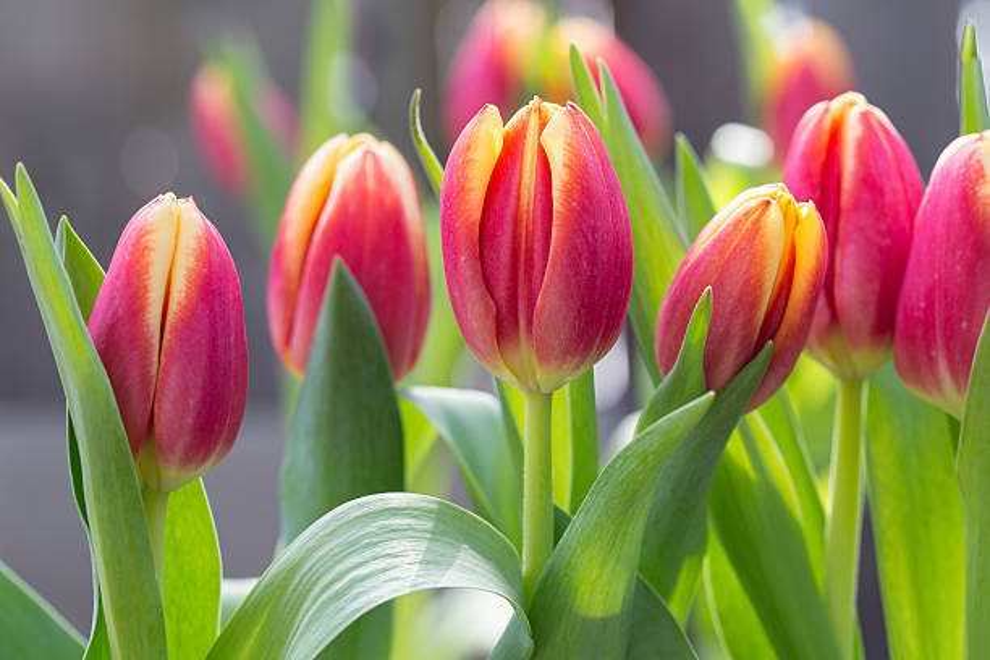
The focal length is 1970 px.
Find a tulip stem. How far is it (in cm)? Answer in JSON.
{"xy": [536, 490], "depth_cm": 40.8}
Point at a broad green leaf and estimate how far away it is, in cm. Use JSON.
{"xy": [639, 201], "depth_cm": 44.9}
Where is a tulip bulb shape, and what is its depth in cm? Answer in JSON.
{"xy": [173, 343], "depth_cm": 39.8}
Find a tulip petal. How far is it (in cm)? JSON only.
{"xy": [135, 311], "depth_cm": 39.6}
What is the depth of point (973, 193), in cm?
40.8
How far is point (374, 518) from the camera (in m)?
0.382
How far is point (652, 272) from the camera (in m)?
0.448
